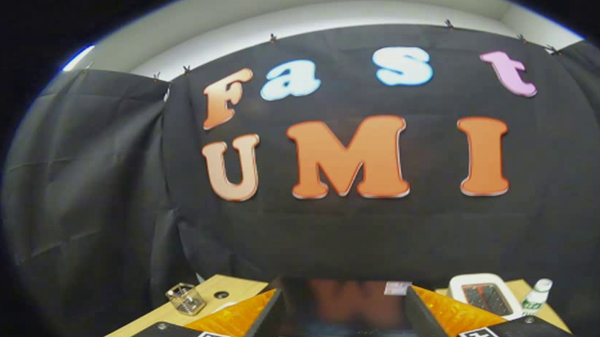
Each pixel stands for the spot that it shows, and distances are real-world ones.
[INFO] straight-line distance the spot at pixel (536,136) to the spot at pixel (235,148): 986 mm
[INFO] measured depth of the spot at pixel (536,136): 427 mm
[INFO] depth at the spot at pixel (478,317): 64 mm
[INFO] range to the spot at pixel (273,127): 765 mm
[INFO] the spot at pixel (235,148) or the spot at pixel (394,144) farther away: the spot at pixel (235,148)
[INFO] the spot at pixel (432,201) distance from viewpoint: 556 mm
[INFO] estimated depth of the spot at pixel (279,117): 756 mm
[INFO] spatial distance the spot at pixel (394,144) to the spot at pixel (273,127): 382 mm
